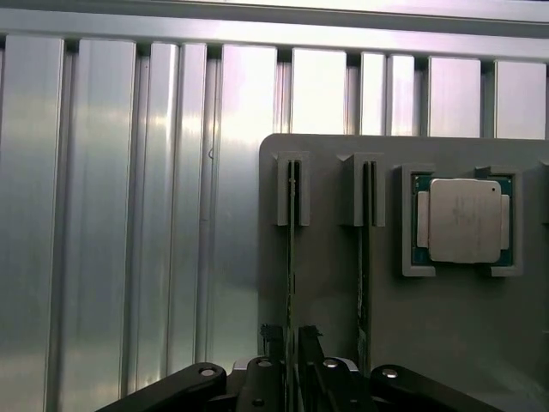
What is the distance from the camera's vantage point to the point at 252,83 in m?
0.190

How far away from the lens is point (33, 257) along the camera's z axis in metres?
0.181

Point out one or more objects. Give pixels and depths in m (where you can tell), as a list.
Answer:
- square silver CPU chip [463,220]: 0.171 m
- grey holder tray [455,326]: 0.183 m
- thin green ram stick [292,258]
- grey parts holder [446,344]: 0.183 m

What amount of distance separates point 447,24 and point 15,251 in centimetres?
27.7

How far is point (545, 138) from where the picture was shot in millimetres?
198

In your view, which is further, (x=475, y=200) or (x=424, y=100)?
(x=424, y=100)

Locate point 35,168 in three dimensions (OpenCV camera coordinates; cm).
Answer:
(-13.0, -2.3, 18.3)

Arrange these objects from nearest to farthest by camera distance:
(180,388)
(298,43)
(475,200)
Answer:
(180,388) → (475,200) → (298,43)

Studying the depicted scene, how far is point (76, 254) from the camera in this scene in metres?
0.183

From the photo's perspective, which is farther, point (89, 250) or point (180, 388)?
point (89, 250)

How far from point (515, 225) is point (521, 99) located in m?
0.078

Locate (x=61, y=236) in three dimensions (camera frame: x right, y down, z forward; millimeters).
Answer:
(-116, 15, 183)

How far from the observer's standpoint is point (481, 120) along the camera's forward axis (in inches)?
7.76

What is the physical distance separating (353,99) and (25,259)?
203mm

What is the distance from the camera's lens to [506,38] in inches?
7.80

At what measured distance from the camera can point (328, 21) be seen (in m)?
0.194

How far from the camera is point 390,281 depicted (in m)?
0.182

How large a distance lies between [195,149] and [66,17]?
0.104 metres
